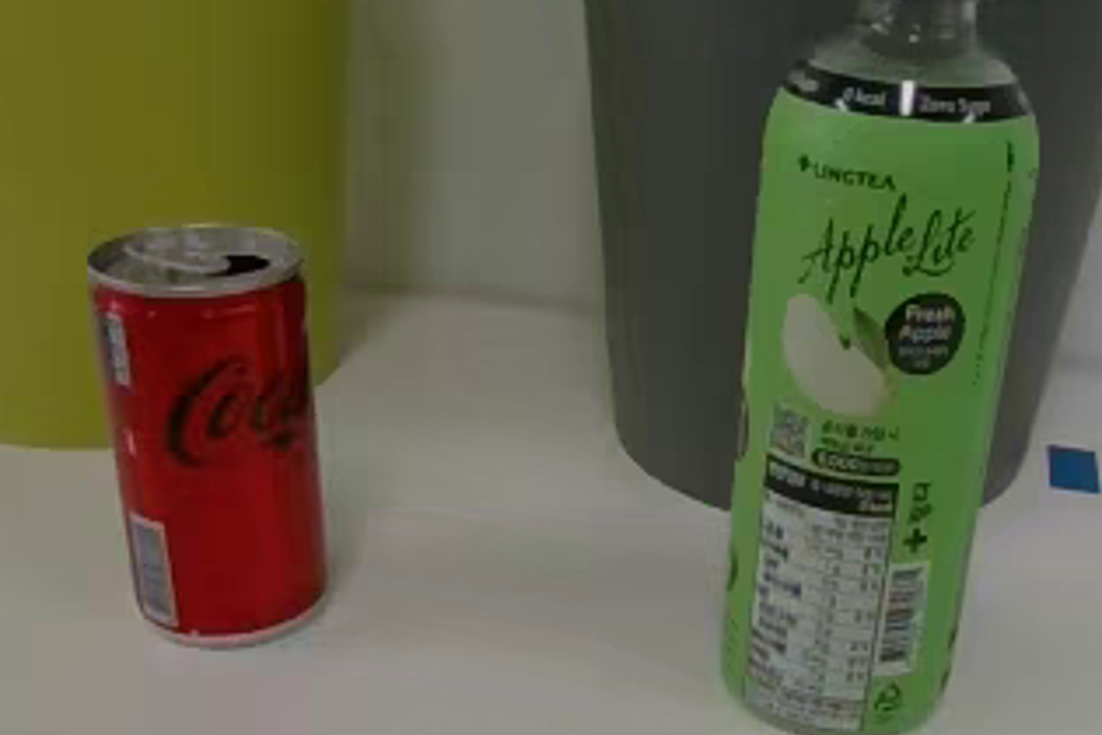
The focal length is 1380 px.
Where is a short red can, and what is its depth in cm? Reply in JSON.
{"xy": [204, 435], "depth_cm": 34.5}
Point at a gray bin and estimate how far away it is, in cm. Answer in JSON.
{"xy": [694, 89], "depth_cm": 40.2}
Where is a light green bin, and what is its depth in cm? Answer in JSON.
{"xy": [113, 54], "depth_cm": 41.6}
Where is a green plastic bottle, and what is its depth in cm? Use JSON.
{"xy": [869, 393], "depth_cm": 31.4}
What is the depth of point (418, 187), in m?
0.611
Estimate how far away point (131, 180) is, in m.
0.436
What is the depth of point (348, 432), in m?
0.501
